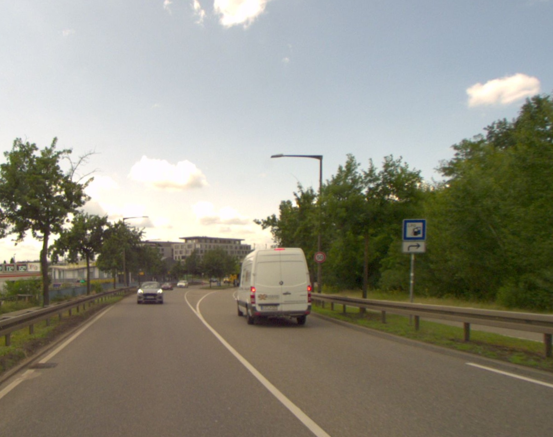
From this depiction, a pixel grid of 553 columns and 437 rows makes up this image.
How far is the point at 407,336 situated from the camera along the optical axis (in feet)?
39.0

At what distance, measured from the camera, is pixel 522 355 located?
30.6ft

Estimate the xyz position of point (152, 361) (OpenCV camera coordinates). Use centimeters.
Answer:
(-249, 288, 788)

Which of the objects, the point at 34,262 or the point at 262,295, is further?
the point at 34,262

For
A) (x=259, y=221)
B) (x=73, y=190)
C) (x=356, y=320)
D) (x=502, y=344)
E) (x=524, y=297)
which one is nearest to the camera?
(x=502, y=344)

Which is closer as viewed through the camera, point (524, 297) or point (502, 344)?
point (502, 344)

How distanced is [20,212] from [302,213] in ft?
61.6

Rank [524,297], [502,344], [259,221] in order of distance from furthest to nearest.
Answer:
[259,221], [524,297], [502,344]

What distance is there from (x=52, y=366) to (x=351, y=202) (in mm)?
11957

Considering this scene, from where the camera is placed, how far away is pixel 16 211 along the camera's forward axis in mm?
13267

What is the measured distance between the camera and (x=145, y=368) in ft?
23.8

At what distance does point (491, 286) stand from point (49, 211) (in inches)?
779

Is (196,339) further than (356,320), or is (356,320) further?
(356,320)

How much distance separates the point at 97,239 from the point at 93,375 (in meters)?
20.6

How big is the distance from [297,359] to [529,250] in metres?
11.2

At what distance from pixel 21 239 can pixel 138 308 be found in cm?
1098

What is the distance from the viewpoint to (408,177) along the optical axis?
16.9m

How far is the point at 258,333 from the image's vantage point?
13.0 meters

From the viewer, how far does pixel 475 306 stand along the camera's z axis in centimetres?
1893

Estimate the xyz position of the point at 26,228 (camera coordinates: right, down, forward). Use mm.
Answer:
(-9115, 169, 13629)

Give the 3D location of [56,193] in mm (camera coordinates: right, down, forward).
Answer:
(-9177, -1206, 16115)

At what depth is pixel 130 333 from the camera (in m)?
12.1

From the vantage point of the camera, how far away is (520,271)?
64.6 ft
